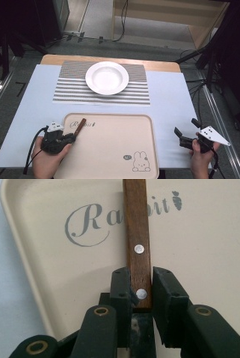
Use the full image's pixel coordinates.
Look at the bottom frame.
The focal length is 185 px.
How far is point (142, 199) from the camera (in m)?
0.107
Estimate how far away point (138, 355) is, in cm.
8.6
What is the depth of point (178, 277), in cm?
12.8
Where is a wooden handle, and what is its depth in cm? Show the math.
Position in the image: (137, 242)
Opposite edges: (127, 244), (149, 242)
Size in the image = sqrt((149 - 127)**2 + (244 - 242)**2) = 22 px
Physical size ~ 1.2 cm
Distance from the camera = focal length * physical size / size in the image = 185 * 1.2 / 22 = 10.1 cm
